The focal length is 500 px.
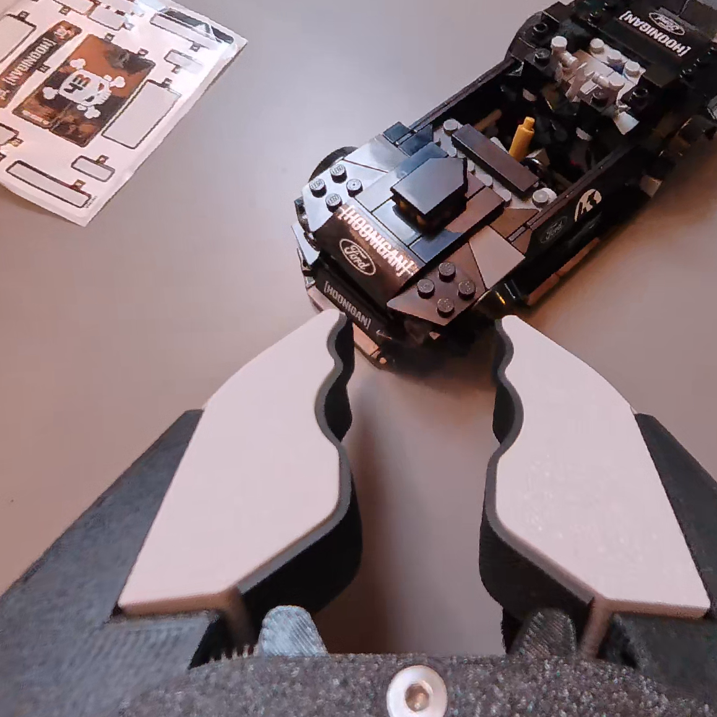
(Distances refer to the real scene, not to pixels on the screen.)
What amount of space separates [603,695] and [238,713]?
0.04 m

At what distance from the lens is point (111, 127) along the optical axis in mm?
214

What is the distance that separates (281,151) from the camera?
201 millimetres

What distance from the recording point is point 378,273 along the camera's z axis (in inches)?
5.55

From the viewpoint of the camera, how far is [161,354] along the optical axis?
0.573ft

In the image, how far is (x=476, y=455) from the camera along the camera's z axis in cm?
14.6

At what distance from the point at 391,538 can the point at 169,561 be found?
0.08 meters

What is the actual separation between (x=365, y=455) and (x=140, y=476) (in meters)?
0.08

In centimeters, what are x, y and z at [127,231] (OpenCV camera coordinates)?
(-8.1, -4.6, 19.5)

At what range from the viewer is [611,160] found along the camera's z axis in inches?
5.74

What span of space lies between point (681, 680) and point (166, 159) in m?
0.22

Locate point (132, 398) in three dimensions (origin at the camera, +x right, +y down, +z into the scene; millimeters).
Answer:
(-69, 13, 170)

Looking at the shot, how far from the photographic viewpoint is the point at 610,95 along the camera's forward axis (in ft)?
0.49

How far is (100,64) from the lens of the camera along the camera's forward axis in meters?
0.22

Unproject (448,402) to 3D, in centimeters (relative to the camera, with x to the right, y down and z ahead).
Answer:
(3.0, 1.4, 15.4)

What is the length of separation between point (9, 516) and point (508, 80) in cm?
20.7

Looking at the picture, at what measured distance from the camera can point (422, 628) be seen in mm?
132
